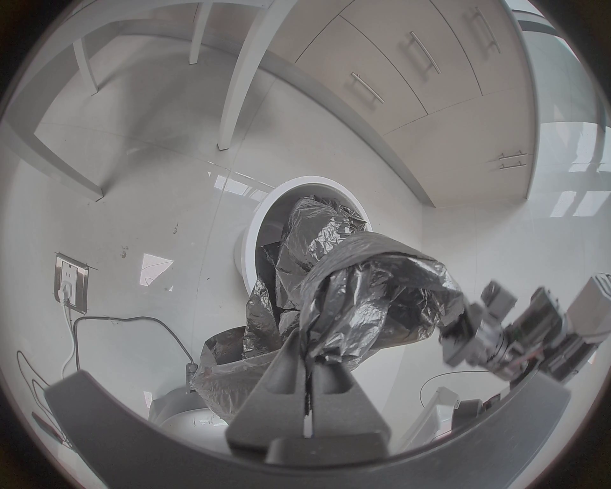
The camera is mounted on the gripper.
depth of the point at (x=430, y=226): 1025 millimetres.
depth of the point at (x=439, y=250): 928 millimetres.
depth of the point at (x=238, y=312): 383 millimetres.
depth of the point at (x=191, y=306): 322 millimetres.
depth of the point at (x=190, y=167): 327 millimetres.
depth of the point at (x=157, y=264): 285 millimetres.
